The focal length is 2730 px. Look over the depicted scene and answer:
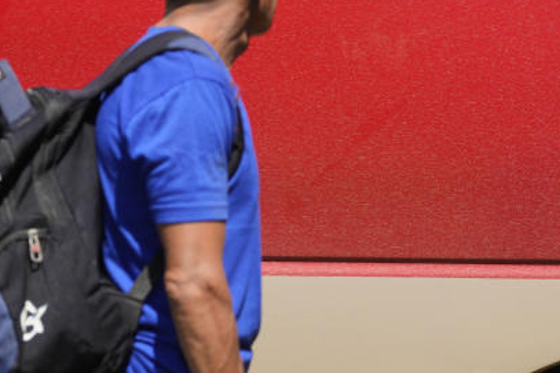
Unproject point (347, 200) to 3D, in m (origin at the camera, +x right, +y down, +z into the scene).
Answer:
(0.15, 0.03, 6.26)

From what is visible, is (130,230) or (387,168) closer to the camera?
(130,230)

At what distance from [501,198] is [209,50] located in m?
2.03

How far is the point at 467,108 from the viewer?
20.2 ft

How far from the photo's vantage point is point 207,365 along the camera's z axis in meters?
4.06

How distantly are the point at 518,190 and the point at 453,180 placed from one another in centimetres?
15

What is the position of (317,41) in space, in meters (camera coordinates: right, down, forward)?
(0.08, -0.33, 6.25)

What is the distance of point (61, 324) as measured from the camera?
13.3ft

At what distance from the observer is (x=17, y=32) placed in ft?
21.1

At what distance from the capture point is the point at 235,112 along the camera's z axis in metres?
4.27

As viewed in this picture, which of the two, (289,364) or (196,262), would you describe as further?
(289,364)

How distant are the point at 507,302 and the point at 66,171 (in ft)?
7.11

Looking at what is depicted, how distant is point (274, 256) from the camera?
635 cm

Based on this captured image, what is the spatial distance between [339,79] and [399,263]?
1.46 ft

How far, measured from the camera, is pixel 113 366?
13.7 feet

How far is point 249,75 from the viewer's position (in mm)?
6285

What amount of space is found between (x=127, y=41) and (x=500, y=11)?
0.89m

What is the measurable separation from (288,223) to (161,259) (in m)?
2.10

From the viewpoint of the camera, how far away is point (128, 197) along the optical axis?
4.19 metres

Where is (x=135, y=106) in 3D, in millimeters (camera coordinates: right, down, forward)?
(-217, -120, 4121)
